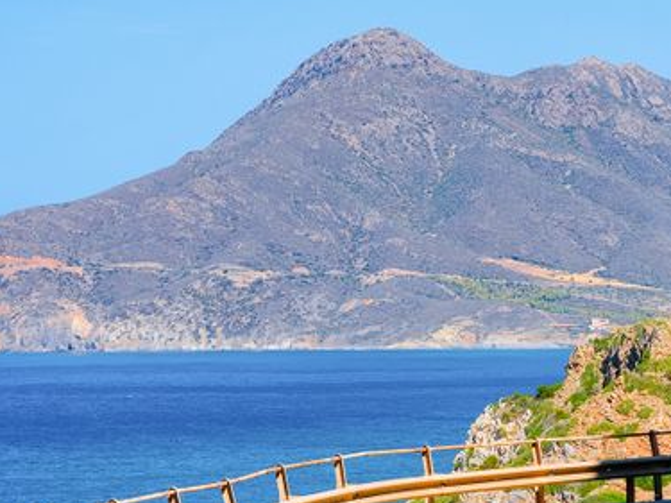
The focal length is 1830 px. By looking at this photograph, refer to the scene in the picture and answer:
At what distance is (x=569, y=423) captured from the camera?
2229 inches

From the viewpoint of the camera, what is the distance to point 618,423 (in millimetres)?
56228

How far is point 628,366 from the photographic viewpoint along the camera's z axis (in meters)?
60.9

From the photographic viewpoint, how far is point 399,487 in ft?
88.0
